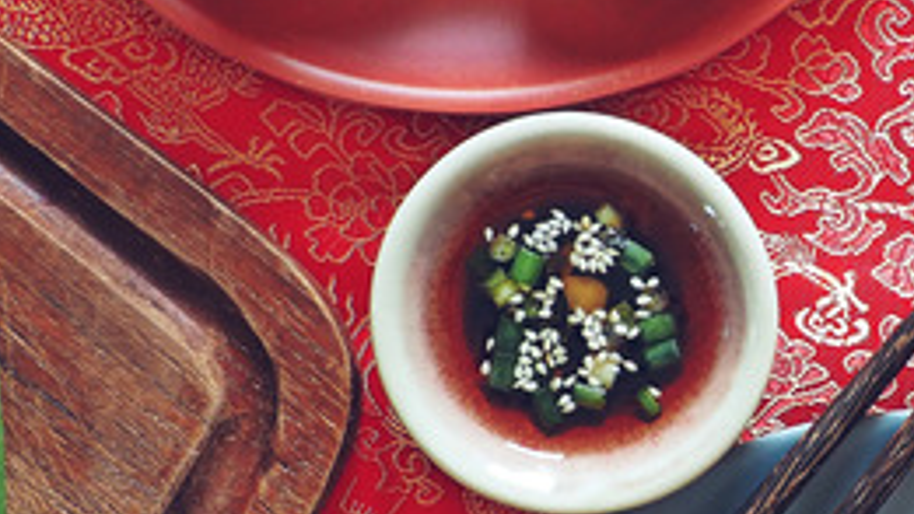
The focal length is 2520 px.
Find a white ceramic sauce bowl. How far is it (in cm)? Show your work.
Pixel: (449, 323)
Opposite edges: (372, 288), (775, 340)
Apparent size = √((775 - 372)² + (340 - 288)²) = 406 px
Physical size ≈ 7.9 cm
Distance from the camera = focal length · physical size / apparent size = 2520 · 7.9 / 406 = 49.0 cm
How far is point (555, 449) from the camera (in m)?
0.495
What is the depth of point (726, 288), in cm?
49.3
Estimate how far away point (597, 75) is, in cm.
50.0
